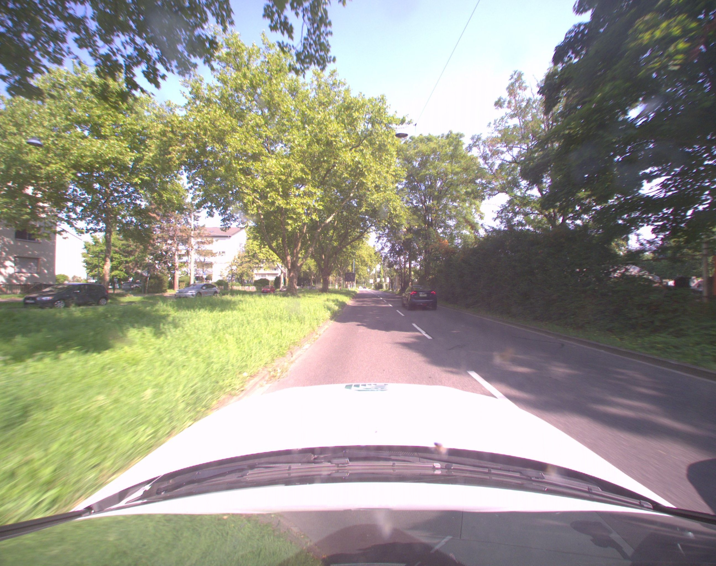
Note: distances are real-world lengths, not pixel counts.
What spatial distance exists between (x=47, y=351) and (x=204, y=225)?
46292 millimetres

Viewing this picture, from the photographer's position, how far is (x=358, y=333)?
8.84 metres

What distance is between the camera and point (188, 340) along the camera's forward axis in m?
5.15

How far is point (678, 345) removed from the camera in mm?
5120

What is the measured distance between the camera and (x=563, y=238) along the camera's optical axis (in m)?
8.77

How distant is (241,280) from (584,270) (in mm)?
59376

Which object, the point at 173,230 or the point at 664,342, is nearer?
the point at 664,342

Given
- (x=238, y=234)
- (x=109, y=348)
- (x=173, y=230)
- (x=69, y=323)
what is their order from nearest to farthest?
(x=109, y=348) → (x=69, y=323) → (x=173, y=230) → (x=238, y=234)

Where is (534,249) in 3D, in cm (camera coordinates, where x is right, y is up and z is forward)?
(625, 112, 973)

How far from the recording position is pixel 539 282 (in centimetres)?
931

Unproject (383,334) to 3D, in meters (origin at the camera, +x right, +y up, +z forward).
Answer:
(0.66, -1.70, 8.76)

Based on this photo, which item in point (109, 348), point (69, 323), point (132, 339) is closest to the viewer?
point (109, 348)

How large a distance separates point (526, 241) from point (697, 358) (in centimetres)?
608

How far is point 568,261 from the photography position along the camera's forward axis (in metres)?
8.24

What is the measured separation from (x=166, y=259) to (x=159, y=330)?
44166 mm

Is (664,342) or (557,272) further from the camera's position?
(557,272)

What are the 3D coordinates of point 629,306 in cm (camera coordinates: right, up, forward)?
(663, -62, 667)

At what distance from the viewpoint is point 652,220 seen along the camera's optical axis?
26.4 feet

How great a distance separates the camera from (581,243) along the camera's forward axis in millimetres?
8291

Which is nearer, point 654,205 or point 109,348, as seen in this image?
point 109,348

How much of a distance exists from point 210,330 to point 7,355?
101 inches

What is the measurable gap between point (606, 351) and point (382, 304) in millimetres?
16470

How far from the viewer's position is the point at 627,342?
6283mm
